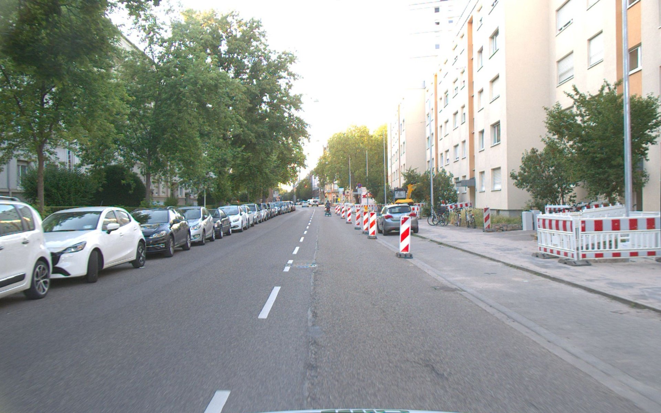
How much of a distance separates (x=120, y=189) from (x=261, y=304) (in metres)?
29.3

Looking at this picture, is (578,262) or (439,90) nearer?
(578,262)

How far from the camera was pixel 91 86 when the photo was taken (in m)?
18.6

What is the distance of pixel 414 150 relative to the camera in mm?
70372

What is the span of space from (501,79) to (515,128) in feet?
10.5

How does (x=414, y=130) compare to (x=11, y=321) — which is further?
(x=414, y=130)

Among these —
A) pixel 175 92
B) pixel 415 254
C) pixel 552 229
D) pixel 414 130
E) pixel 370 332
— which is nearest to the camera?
pixel 370 332

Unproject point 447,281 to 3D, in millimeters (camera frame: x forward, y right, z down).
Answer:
(11480, 2292, 1543)

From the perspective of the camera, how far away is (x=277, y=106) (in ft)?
177

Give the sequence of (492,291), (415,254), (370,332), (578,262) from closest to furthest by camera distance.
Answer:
(370,332) < (492,291) < (578,262) < (415,254)

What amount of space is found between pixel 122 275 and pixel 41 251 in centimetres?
295

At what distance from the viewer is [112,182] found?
3497 cm

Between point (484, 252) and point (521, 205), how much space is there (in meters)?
18.1

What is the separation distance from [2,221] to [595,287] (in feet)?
31.7

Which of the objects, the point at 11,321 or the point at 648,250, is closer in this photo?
the point at 11,321

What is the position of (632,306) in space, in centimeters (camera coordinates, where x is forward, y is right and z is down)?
(821, 438, 145)

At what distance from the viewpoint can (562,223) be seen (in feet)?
44.8

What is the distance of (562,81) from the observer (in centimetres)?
3128

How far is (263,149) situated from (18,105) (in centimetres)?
4142

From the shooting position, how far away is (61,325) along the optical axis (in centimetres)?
687

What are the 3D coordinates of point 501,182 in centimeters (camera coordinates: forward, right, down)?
(3439, 1022, -121)

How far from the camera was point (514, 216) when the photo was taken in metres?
30.6

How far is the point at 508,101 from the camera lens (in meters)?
32.9
